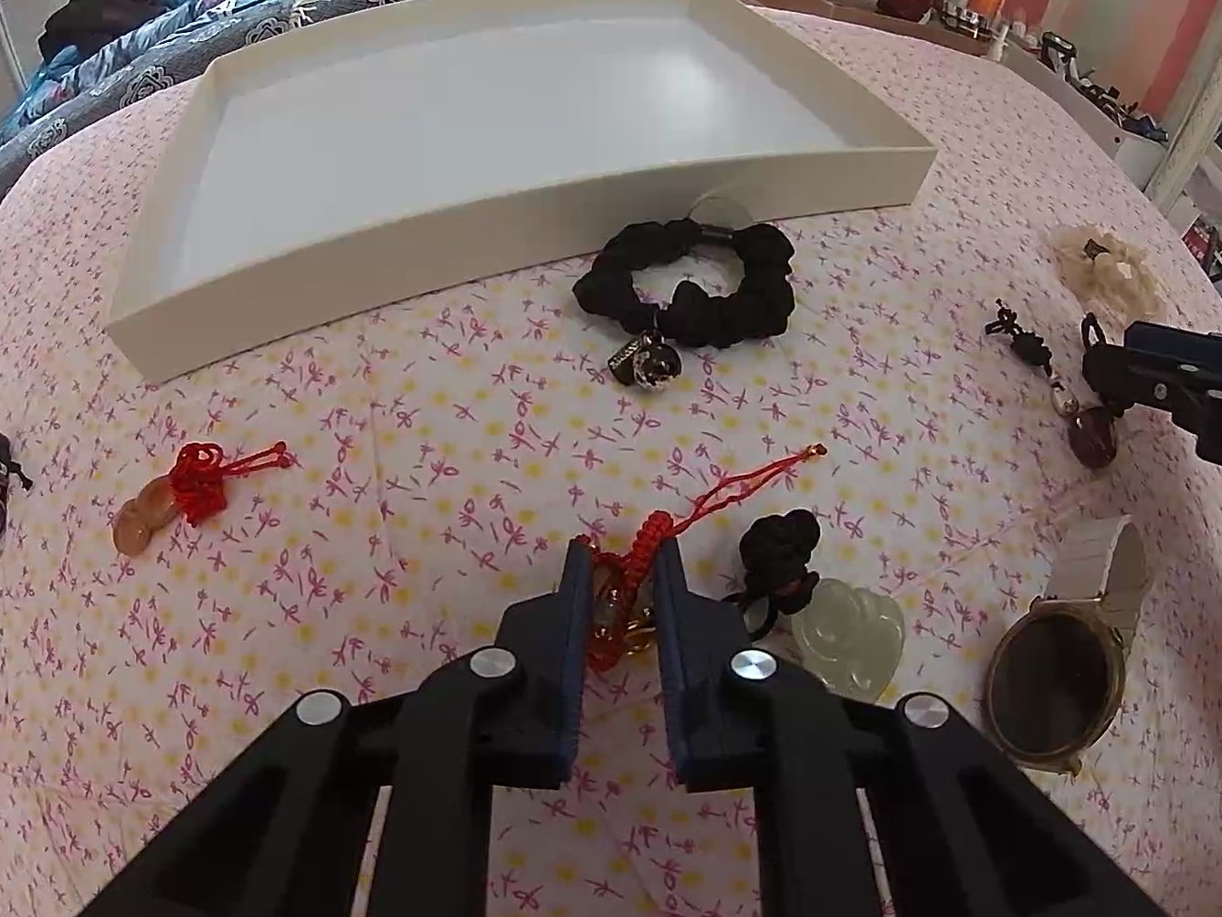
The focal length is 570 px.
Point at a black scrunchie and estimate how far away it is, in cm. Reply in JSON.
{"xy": [700, 321], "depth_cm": 16.1}
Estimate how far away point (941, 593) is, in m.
0.135
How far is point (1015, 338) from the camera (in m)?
0.187
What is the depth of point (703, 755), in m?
0.062
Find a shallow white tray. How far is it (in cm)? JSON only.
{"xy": [364, 160], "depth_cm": 21.3}
